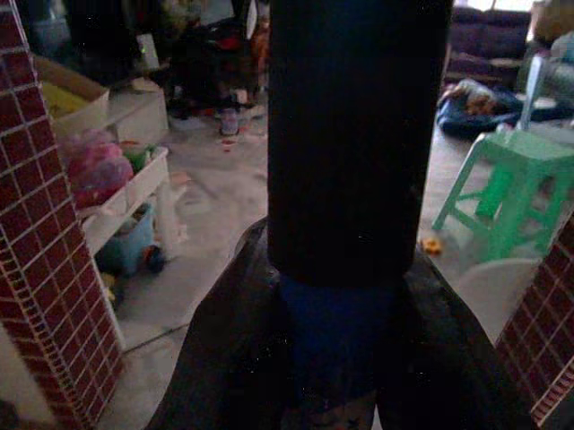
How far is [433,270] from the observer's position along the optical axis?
2.75 inches

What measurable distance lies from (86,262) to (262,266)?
0.784m

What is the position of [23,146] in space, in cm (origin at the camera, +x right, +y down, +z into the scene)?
(-39.4, -9.6, 54.7)

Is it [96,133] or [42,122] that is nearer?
[42,122]

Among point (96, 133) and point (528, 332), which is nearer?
point (528, 332)

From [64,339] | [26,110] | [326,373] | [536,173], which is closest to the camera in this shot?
[326,373]

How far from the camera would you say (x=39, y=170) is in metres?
0.583

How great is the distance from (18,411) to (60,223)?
0.479 metres

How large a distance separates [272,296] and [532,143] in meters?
1.503

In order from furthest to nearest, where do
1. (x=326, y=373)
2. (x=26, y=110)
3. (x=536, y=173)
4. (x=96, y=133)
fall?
(x=536, y=173) → (x=96, y=133) → (x=26, y=110) → (x=326, y=373)

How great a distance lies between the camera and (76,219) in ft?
2.254

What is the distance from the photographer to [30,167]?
1.843 ft

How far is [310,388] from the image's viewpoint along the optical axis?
2.60 inches

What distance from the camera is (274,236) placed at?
0.062 m

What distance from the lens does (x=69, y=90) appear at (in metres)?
1.060

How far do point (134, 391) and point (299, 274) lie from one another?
3.349 feet

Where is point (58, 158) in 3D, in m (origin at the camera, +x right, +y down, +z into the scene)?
(-0.391, -0.090, 0.624)

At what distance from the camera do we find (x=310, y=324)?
0.061 meters

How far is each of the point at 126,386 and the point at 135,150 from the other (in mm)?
651

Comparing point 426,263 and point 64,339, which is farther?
point 64,339

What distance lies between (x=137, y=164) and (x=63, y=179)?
409 mm

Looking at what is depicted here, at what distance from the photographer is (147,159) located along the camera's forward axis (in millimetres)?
1056

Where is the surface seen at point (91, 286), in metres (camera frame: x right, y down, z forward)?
(-0.405, 0.157, 0.757)
